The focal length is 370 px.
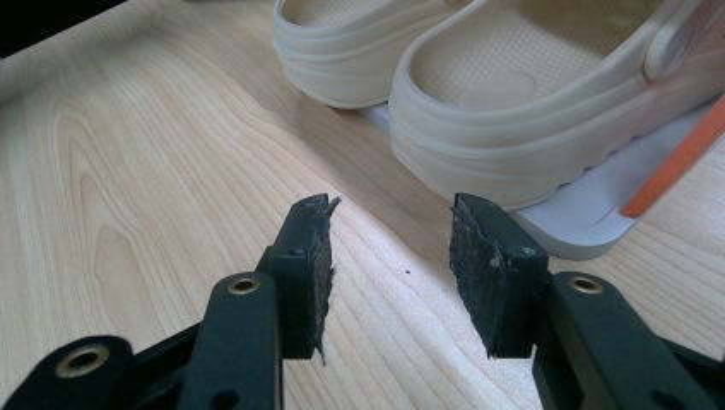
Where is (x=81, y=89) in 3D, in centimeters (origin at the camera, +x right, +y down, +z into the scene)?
(-24.8, -10.3, 32.6)

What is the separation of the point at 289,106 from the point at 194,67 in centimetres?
11.6

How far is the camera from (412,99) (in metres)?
0.15

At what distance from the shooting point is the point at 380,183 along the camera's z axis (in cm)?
20.7

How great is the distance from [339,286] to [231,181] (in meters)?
0.10

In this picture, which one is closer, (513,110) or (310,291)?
(310,291)

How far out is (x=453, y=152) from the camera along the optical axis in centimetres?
14.5

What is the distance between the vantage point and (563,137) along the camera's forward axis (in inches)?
5.48

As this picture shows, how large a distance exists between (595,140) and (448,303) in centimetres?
9.0

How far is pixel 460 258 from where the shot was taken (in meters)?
0.10

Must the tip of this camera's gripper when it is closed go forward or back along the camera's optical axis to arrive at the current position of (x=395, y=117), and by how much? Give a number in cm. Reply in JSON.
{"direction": "forward", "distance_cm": 4.7}

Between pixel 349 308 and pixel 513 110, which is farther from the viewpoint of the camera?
pixel 349 308

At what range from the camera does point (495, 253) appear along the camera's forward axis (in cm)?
7.8

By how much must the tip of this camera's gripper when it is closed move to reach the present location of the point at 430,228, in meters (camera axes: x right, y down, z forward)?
(0.025, 0.003, 0.073)

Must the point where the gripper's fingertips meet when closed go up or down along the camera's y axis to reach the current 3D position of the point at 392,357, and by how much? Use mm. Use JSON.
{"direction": "down", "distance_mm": 55}

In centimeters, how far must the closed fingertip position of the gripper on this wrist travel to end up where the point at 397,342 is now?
6.6

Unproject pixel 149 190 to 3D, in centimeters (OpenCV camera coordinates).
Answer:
(-13.5, -1.0, 23.5)

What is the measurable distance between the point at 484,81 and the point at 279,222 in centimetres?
12.7

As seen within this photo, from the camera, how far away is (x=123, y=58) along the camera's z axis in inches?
13.53

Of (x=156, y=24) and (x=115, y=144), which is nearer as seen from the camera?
(x=115, y=144)

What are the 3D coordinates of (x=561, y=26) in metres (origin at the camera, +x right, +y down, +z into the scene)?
(0.107, -0.096, 0.196)

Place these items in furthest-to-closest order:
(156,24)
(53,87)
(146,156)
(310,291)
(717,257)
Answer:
(156,24)
(53,87)
(146,156)
(717,257)
(310,291)

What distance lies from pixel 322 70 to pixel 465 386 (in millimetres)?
168

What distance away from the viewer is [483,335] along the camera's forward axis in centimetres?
8.5

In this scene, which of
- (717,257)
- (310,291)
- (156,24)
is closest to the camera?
(310,291)

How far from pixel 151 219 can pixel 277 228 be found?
0.08 meters

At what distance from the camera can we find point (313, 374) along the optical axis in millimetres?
154
